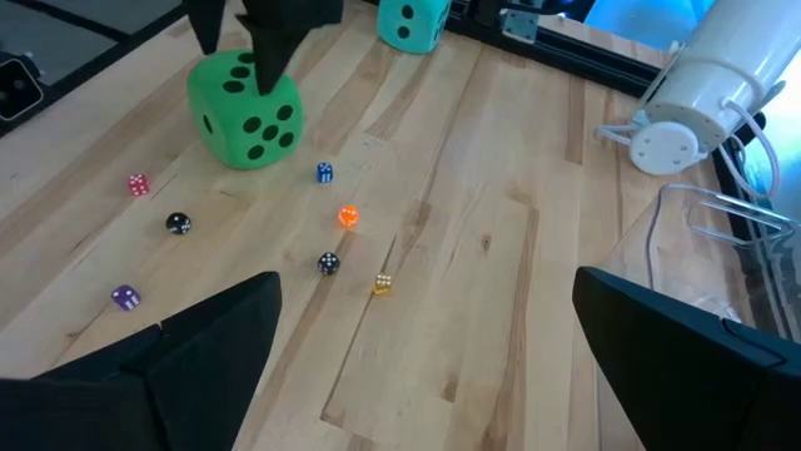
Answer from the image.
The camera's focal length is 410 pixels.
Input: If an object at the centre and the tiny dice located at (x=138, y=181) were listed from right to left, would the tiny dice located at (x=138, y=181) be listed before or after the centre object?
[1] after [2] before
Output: 1
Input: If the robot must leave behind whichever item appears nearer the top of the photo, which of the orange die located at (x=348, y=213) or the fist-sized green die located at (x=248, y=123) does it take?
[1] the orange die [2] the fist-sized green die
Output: 1
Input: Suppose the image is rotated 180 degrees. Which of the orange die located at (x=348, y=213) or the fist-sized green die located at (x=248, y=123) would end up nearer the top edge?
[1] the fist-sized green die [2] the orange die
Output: 2
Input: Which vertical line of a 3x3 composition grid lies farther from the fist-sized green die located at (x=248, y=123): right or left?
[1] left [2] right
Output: 2
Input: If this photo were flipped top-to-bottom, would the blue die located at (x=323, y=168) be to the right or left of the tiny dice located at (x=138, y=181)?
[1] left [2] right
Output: 2
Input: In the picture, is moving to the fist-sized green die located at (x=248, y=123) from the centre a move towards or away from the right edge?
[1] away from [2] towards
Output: 1
